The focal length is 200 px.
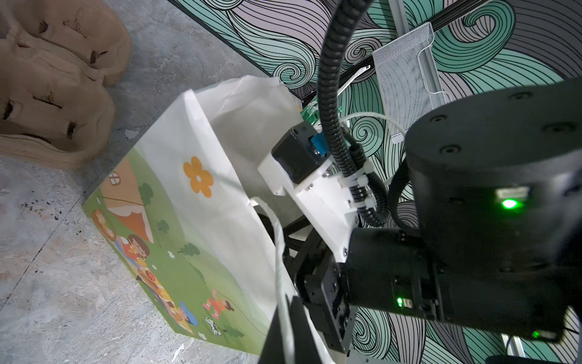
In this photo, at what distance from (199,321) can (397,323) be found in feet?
2.108

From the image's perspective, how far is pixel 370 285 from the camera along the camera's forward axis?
0.138 m

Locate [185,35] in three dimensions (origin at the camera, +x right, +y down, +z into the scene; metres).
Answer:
(-0.222, -0.313, 0.450)

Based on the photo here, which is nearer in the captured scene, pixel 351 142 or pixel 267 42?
pixel 351 142

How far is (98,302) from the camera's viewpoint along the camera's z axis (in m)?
0.249

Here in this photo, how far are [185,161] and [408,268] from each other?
147 millimetres

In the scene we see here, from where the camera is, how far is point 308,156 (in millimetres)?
138

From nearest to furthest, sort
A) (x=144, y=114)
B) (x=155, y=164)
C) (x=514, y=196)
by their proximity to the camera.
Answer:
1. (x=514, y=196)
2. (x=155, y=164)
3. (x=144, y=114)

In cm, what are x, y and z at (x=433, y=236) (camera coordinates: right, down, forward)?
(7.4, 2.3, 10.2)

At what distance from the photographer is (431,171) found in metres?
0.083

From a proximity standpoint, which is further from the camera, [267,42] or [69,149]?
[267,42]

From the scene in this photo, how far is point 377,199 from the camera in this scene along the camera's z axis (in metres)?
0.151

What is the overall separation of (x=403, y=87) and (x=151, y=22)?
24.52 inches

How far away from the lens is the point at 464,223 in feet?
0.276

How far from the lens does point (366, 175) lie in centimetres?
14.0

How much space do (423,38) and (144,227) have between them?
29.96 inches

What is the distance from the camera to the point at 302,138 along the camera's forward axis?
5.47 inches
